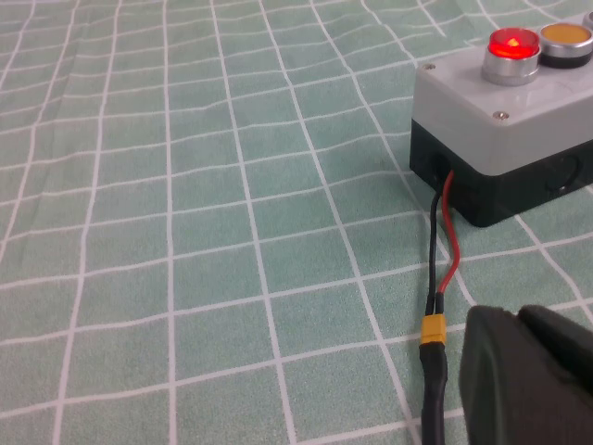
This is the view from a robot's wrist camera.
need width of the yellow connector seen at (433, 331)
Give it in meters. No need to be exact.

About 0.01 m.

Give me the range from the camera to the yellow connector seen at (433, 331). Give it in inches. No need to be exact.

About 10 in.

